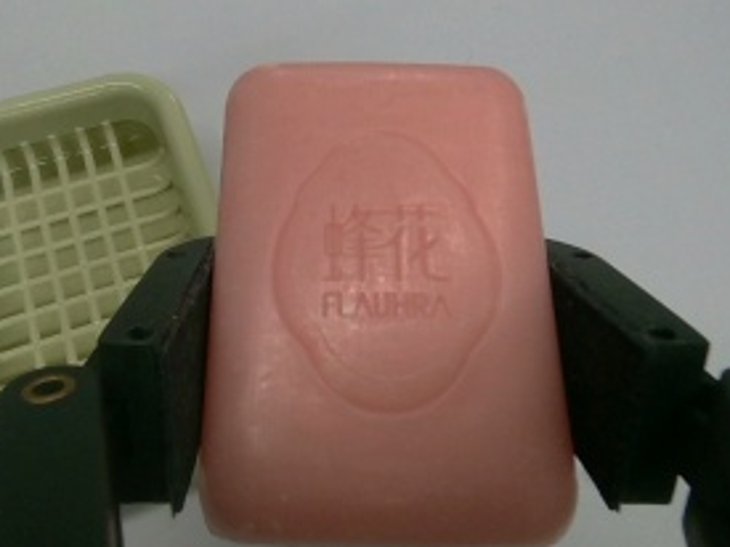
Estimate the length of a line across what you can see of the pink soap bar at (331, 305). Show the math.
True size: about 4.9 cm
Opposite edges: (213, 305), (550, 305)
Apparent size = 550 - 213 = 337 px
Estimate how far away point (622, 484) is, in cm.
7.2
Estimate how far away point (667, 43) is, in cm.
24.6
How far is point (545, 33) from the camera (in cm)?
24.4
